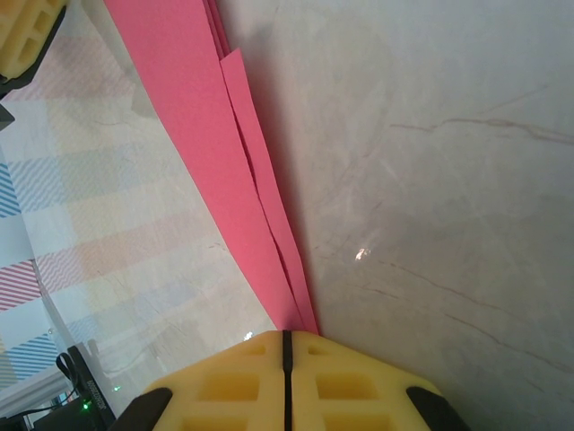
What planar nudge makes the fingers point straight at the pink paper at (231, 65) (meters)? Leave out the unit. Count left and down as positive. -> [0.013, -0.068]
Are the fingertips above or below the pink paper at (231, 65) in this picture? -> below
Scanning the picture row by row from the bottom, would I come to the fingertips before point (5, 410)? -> no
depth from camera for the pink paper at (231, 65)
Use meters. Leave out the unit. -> 0.076
